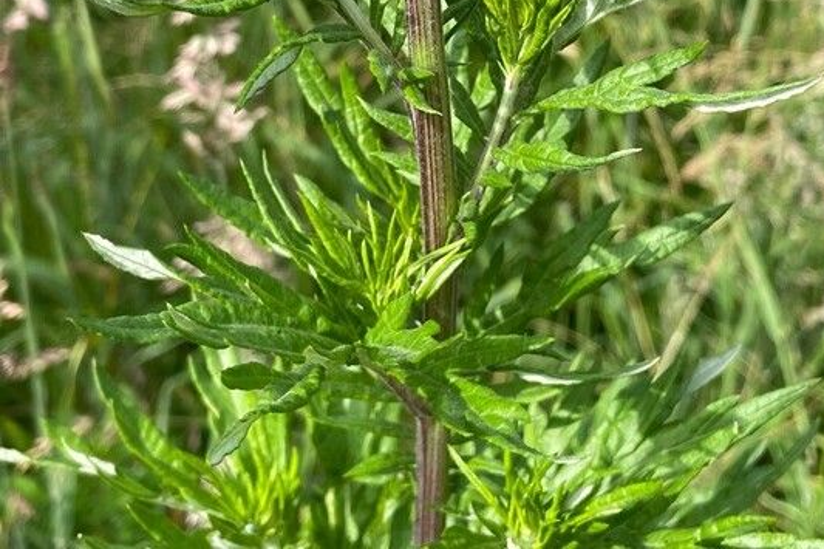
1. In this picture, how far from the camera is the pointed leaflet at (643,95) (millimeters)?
about 455mm
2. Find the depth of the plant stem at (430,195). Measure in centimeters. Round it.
about 49cm
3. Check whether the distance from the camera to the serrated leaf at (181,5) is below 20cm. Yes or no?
no
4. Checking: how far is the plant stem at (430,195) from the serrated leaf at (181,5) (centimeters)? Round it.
about 9cm
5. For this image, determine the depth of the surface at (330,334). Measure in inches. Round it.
about 19in
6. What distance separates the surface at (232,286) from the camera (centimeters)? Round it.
about 49cm
